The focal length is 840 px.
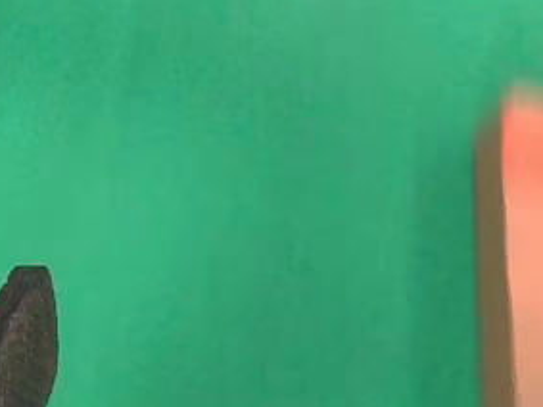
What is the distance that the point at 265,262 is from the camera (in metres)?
0.467

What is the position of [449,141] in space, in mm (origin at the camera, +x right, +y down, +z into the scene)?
(112, -39, 528)

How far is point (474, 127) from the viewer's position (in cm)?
53.8

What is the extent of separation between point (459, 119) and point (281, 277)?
165 mm

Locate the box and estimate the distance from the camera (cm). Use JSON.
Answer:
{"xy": [528, 296], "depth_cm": 48.7}

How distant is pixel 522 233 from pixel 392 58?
141 mm

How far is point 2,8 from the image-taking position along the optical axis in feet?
1.667

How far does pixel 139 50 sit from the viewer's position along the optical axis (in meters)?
0.515

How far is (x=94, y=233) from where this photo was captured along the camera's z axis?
45.4 cm

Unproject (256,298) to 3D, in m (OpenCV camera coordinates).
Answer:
(-0.008, 0.052, 0.456)

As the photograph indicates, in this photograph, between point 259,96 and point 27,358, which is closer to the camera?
point 27,358

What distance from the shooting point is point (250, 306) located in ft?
1.486

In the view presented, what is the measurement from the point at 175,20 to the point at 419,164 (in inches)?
6.93

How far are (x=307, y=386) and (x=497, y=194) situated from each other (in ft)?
0.546

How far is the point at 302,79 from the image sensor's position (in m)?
0.528

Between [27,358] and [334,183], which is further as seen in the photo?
[334,183]

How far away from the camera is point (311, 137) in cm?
50.9
